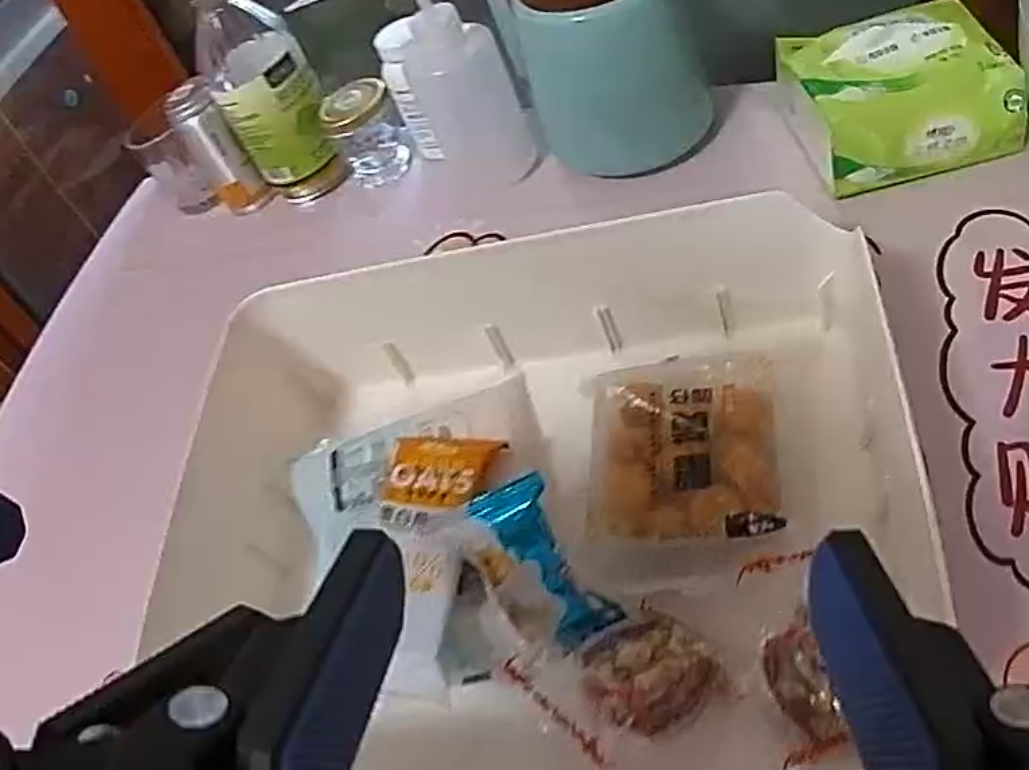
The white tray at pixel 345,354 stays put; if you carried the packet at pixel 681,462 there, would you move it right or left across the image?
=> left
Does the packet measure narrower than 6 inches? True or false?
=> true
